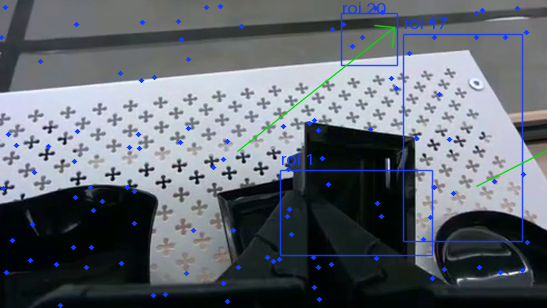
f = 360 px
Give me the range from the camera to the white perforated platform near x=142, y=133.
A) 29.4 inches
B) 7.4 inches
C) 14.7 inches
B
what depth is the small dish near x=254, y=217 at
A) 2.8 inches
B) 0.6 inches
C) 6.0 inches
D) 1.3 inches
C
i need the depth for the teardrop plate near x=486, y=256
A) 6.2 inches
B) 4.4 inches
A
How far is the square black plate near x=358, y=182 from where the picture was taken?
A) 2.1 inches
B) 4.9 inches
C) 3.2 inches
B
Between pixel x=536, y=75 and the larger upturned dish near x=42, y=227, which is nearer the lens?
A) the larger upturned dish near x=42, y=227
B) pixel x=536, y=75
A
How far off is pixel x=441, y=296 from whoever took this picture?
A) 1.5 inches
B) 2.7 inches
A
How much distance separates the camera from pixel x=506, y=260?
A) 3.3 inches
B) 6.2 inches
B
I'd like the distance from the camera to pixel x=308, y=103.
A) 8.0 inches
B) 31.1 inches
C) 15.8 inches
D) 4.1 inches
A
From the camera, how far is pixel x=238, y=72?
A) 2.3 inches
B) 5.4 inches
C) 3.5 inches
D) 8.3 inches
D
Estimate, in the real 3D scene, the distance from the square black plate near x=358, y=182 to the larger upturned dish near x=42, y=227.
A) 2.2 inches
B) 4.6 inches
B
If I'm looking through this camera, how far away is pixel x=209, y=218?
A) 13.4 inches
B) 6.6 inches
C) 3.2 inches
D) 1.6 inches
B
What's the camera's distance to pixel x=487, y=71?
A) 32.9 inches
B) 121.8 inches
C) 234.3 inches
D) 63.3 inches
D
